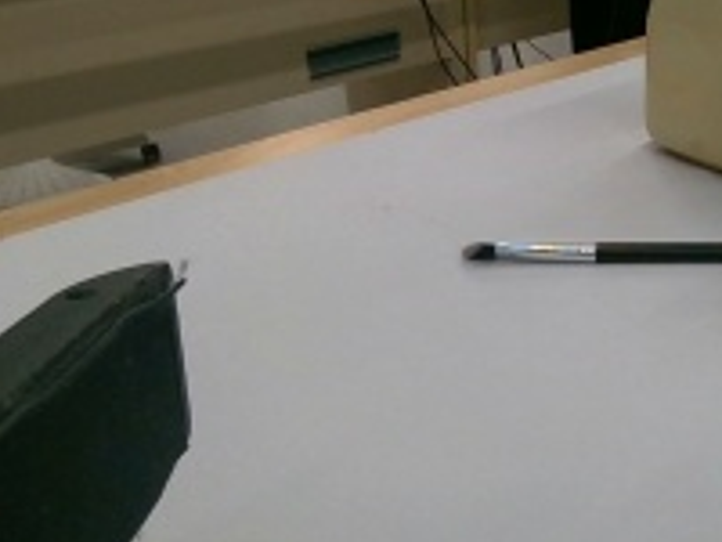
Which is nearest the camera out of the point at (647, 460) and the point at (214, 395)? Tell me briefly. The point at (647, 460) sits closer.
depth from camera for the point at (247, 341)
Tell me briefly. Looks like 11.5 inches.
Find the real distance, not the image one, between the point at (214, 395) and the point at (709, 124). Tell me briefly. Somewhere around 10.1 inches.
